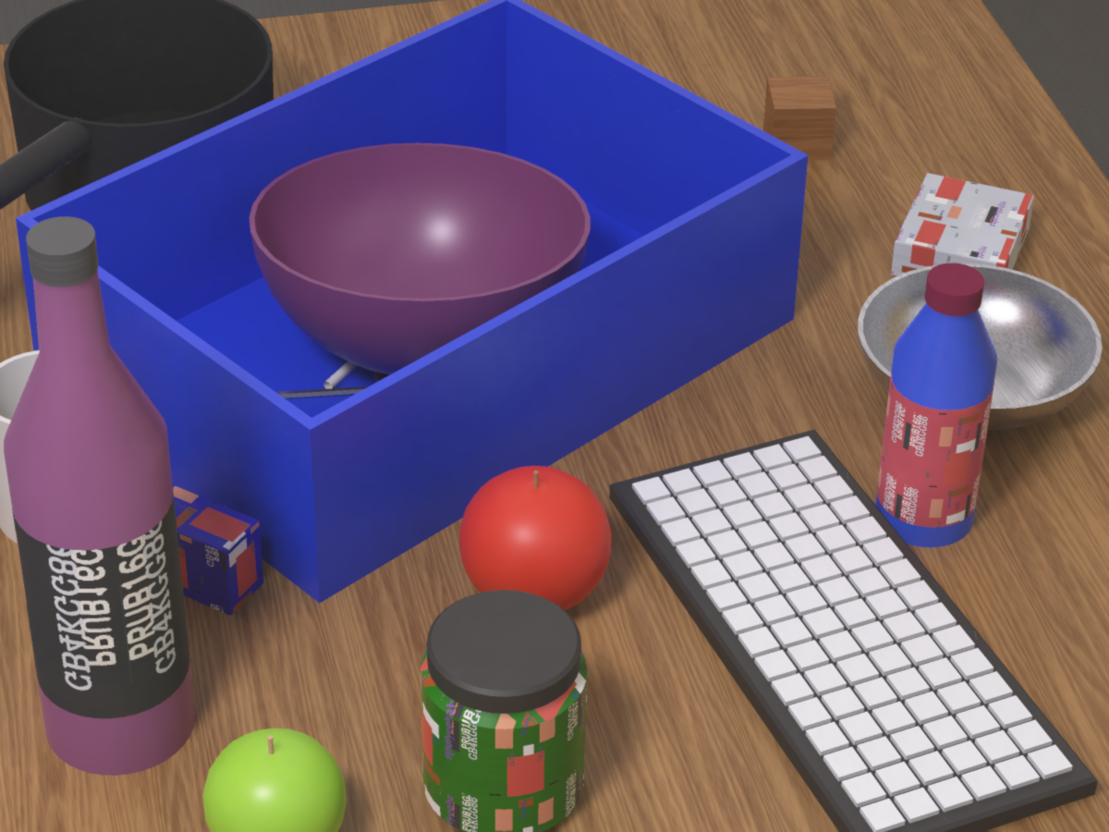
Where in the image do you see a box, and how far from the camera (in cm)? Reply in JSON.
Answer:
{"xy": [962, 226], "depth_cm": 166.7}

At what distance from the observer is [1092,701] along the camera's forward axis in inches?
54.08

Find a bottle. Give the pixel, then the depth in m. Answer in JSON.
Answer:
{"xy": [938, 412], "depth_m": 1.407}

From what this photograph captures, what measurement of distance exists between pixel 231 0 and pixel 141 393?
8.620 ft

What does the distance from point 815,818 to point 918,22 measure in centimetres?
79.2

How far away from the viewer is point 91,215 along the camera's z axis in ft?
5.003

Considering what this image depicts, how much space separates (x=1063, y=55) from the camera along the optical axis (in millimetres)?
3689

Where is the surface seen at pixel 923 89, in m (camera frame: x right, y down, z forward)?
(0.258, -0.228, 1.846)

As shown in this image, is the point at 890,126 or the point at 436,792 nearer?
the point at 436,792

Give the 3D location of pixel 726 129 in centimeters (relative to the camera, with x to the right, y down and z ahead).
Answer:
(10.4, -17.2, 159.0)

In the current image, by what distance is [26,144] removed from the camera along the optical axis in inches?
65.65

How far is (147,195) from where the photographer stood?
154.9 centimetres

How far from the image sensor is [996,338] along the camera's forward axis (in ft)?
5.271

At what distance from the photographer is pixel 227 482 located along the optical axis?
4.729ft

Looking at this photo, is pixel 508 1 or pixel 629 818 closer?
pixel 629 818

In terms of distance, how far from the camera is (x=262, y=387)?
4.513 ft

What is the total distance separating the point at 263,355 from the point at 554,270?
0.204 meters

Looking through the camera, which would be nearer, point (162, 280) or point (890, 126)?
point (162, 280)

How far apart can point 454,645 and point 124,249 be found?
1.384ft
